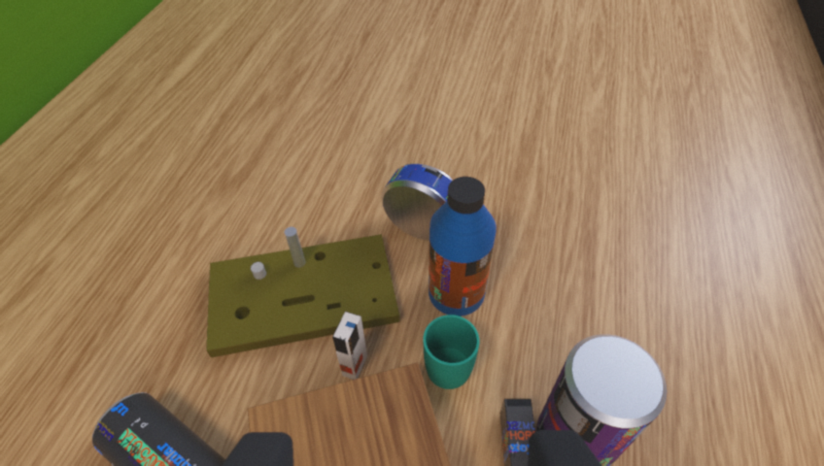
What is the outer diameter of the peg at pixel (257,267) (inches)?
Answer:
0.5
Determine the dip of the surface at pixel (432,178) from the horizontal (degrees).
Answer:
15
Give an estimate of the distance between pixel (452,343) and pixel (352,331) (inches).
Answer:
4.2
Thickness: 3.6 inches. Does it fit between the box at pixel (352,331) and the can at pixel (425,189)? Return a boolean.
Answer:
true
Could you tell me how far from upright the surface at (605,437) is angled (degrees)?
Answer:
0
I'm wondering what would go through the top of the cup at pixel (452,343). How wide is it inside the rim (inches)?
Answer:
1.7
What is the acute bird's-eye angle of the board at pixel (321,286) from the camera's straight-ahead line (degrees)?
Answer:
79
